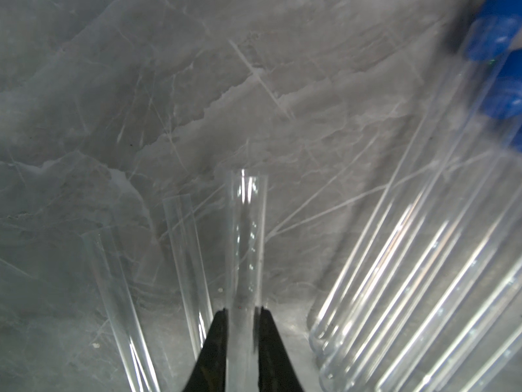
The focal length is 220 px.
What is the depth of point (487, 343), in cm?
9.8
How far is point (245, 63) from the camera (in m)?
0.112
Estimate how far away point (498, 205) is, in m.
0.093
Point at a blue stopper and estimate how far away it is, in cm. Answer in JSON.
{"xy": [503, 17], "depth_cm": 7.7}
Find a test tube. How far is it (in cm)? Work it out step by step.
Location: (247, 185)
Opposite edges: (226, 280), (261, 280)
Apparent size = 261 - 226 = 35 px
True size ≈ 2.0 cm
Distance = focal length * true size / apparent size = 220 * 2.0 / 35 = 12.6 cm
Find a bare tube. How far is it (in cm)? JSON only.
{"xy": [101, 253], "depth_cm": 14.4}
